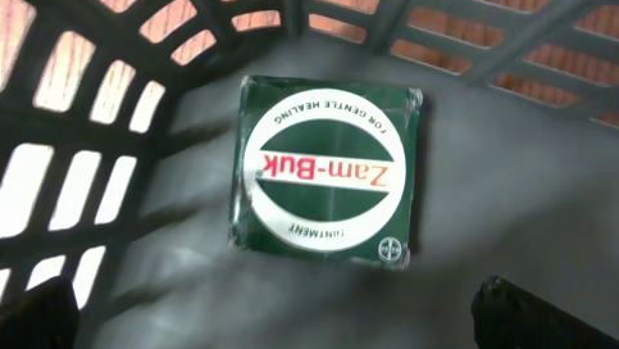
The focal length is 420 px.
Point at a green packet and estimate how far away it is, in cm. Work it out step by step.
Position in the image: (326, 135)
Edge pixels: (235, 164), (413, 179)
Size in pixels = √((413 - 235)² + (179 - 164)²) = 179 px
Actual size ≈ 6.4 cm
Distance = focal length · actual size / size in pixels = 420 · 6.4 / 179 = 15.0 cm
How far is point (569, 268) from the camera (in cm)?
16.2
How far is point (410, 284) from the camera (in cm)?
16.6
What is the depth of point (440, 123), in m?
0.17
